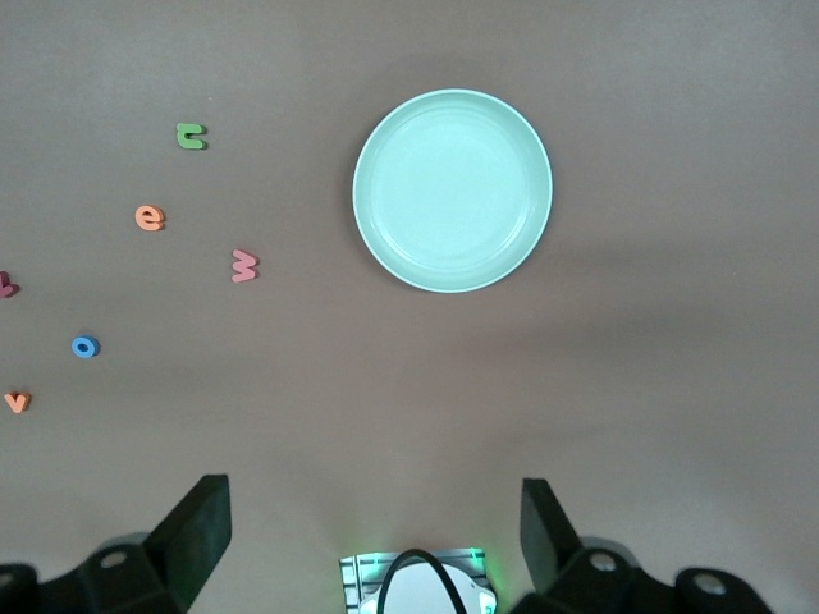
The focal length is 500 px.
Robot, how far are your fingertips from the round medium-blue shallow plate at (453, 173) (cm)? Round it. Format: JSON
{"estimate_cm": 39}
